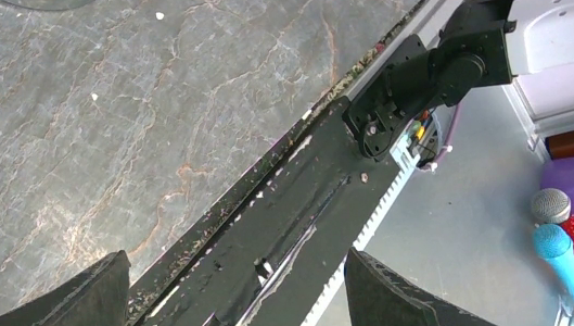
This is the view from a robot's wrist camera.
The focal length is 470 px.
pixel x=323, y=20 camera range: 538 mm
pixel x=296, y=155 camera range: 465 mm
pixel x=101, y=34 camera range: 358 mm
pixel x=111, y=197 camera range: 333 mm
pixel x=102, y=88 camera range: 349 mm
pixel x=181, y=229 camera range: 365 mm
range pixel x=323, y=20 to pixel x=296, y=155: 169 mm
